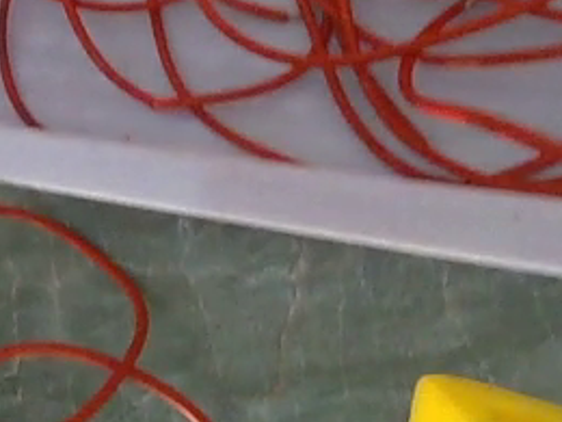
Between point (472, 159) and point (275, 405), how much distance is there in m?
0.080

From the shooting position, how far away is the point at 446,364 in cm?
21.6

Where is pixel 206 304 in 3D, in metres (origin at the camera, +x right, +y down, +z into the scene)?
(-0.021, 0.025, 0.234)

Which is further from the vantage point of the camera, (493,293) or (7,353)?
(7,353)

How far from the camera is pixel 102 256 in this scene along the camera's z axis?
24.2 cm

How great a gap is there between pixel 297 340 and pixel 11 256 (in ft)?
0.299

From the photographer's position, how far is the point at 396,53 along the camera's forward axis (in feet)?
0.684

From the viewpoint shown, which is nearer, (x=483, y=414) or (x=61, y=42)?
(x=483, y=414)

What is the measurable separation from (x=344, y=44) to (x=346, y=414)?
94 mm

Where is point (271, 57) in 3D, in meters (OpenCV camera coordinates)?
(-0.003, -0.041, 0.222)

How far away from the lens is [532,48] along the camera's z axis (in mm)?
210

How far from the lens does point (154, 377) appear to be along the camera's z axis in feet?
0.763

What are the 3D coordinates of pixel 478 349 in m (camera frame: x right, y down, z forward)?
(0.046, 0.032, 0.214)

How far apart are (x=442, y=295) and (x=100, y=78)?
0.376 feet

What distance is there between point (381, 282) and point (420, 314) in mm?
12

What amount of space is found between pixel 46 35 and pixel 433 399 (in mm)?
200

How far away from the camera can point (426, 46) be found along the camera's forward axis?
8.20 inches

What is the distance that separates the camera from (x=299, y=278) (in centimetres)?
22.8

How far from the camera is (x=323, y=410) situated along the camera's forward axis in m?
0.222

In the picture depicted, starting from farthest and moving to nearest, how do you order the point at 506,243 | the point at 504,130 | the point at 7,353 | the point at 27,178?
the point at 7,353, the point at 504,130, the point at 27,178, the point at 506,243

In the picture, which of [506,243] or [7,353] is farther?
[7,353]

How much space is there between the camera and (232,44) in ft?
0.783

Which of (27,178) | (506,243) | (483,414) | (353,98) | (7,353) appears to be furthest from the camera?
(7,353)
